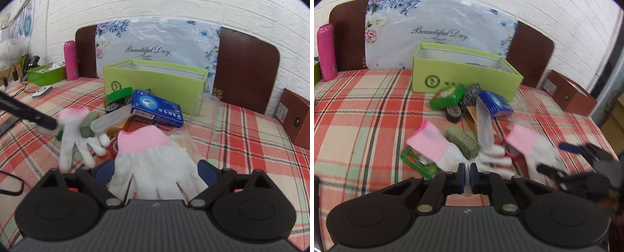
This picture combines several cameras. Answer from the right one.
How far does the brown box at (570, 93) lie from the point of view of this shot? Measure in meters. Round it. 0.45
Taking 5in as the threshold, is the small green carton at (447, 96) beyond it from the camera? Yes.
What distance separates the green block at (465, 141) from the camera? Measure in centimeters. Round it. 21
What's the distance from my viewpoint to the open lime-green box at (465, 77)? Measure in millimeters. 316
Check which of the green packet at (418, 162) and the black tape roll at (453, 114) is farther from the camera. black tape roll
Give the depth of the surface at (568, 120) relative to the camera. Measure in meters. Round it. 0.46
